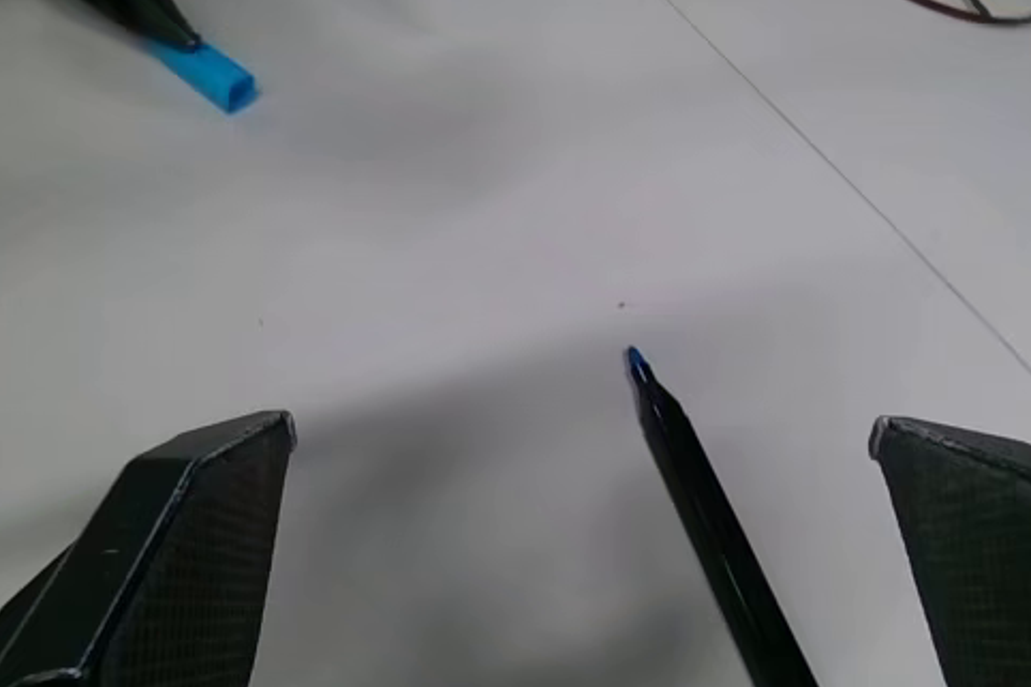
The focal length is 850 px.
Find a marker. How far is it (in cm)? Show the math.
Location: (736, 581)
Opposite edges: (737, 647), (788, 624)
Size in pixels = sqrt((788 - 737)**2 + (647 - 624)**2) = 56 px
Physical size ~ 1.2 cm
Depth = focal length * physical size / size in pixels = 850 * 1.2 / 56 = 18.2 cm
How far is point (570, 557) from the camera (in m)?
0.188
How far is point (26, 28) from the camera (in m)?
0.241
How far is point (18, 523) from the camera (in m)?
0.160
